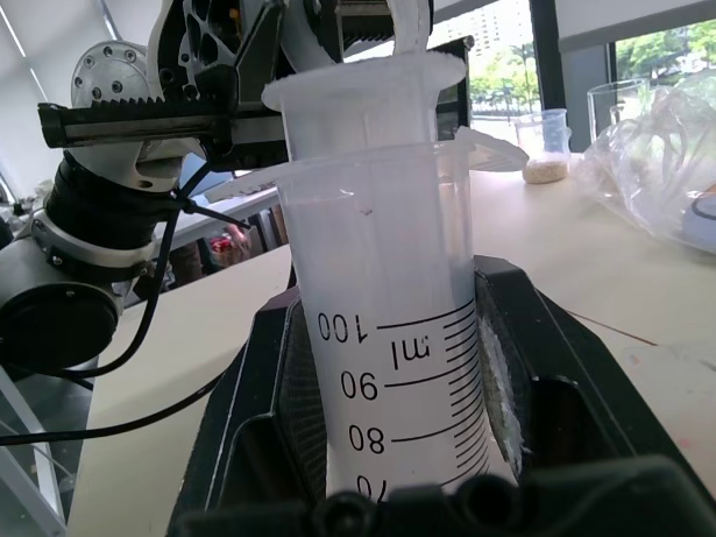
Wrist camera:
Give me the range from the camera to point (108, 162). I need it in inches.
8.7 in.
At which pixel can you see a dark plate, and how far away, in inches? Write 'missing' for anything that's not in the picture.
missing
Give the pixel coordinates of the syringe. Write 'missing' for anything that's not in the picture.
(384, 339)
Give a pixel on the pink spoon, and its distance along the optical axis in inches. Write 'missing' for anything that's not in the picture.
missing
